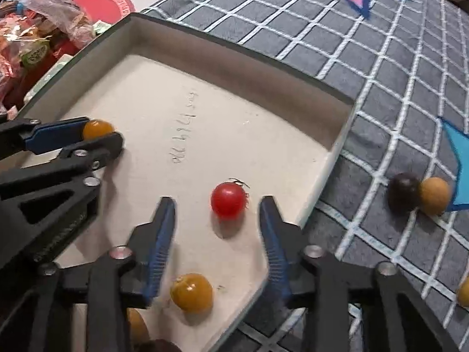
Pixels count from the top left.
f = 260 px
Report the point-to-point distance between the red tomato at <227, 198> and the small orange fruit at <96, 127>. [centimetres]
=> 9.9
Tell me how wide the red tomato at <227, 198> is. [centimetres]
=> 1.9
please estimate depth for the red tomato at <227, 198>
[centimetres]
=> 13.4
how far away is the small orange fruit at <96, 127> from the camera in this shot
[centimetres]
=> 16.0
